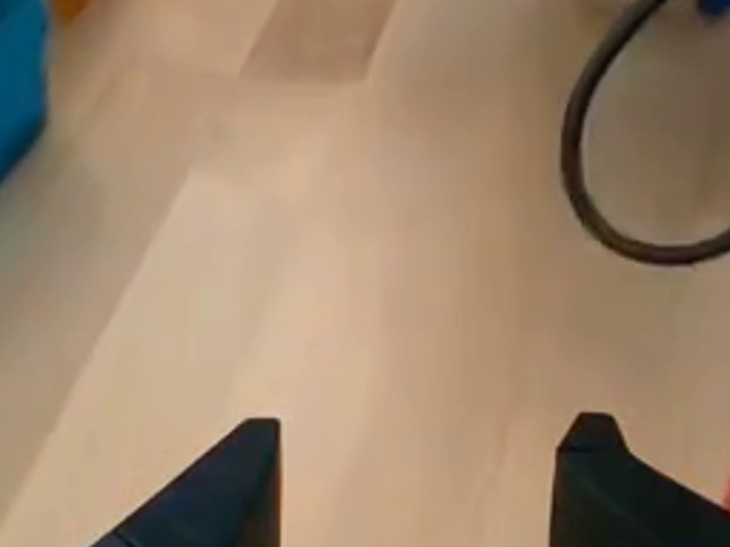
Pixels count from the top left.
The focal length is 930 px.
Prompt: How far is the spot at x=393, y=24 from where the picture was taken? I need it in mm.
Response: about 403 millimeters

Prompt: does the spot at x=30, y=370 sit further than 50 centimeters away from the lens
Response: no

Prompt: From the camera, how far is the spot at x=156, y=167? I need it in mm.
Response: about 348 millimeters

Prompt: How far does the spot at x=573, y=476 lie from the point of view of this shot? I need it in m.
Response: about 0.091 meters

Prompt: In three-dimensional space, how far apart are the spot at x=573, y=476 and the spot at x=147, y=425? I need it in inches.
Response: about 8.8 inches

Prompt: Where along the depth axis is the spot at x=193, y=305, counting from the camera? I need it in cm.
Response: about 31.9 centimeters

